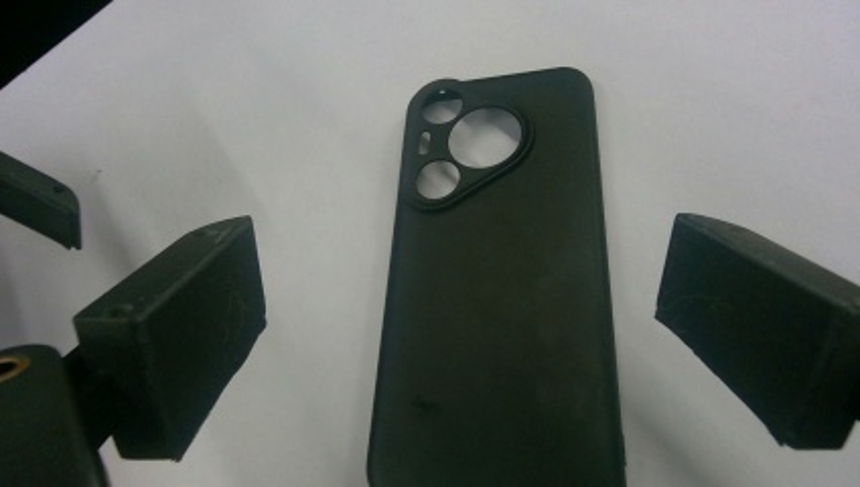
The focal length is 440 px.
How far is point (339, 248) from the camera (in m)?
0.186
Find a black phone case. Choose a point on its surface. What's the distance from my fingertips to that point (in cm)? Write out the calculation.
Where the fingertips would meet: pixel (464, 269), depth ≈ 11.2 cm
Black phone case: pixel (497, 416), depth ≈ 13.5 cm
Forward = object depth - fingertip depth = 13.5 - 11.2 = 2.3 cm
Right of the fingertips ≈ 1.2 cm
Down from the fingertips ≈ 4.7 cm
Straight-line distance = √(forward² + right² + down²) = √(2.3² + 1.2² + 4.7²) = 5.4 cm
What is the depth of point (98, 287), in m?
0.218
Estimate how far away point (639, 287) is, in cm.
14.7
